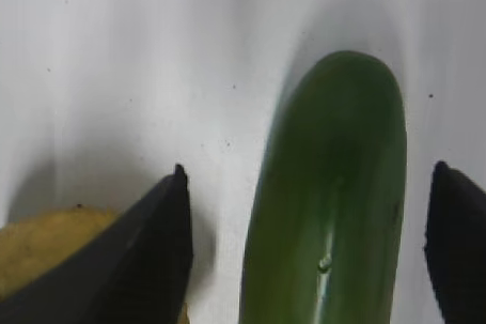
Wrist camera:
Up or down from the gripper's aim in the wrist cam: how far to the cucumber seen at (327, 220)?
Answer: down 0.5 inches
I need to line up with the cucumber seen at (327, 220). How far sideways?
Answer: right 0.2 inches
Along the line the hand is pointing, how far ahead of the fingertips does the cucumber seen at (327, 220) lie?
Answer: 0.4 inches
